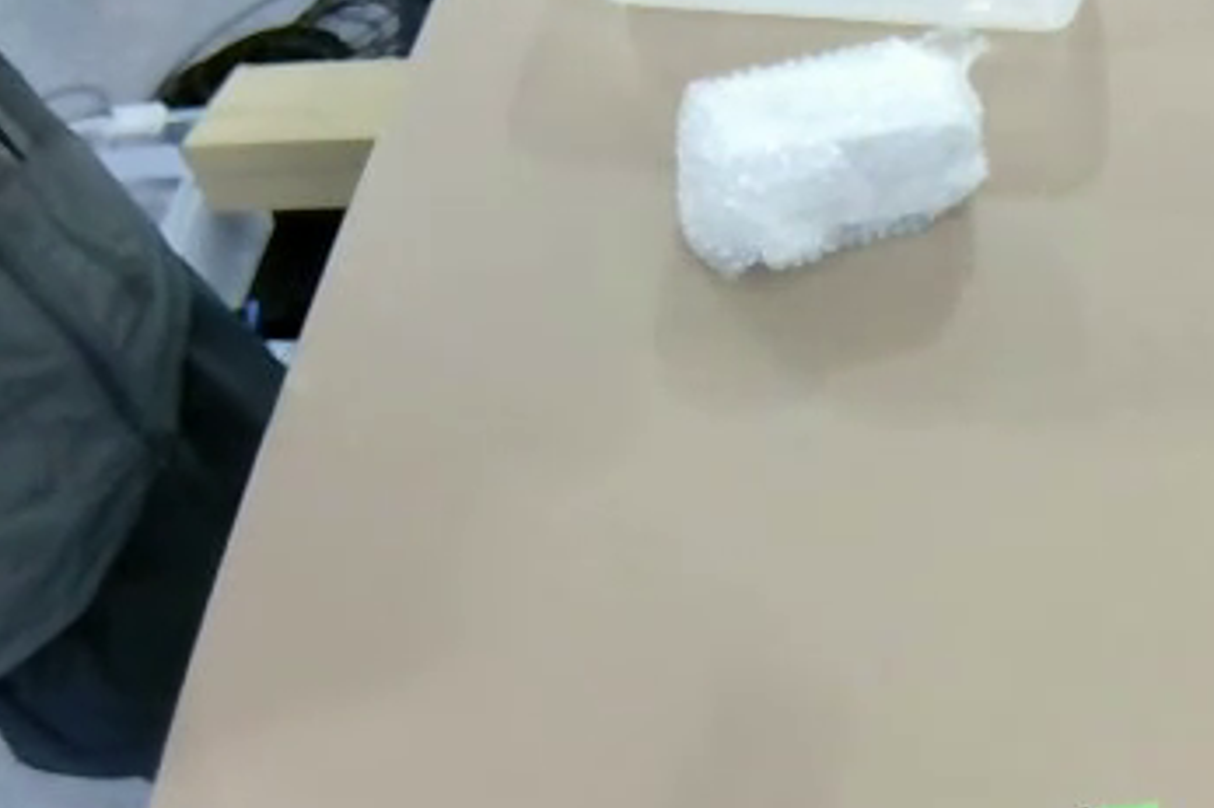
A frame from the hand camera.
The longest side of the wrapped clock seen at column 823, row 166 is approximately 15.4 cm.
The real width of the wrapped clock seen at column 823, row 166 is roughly 9.6 cm.
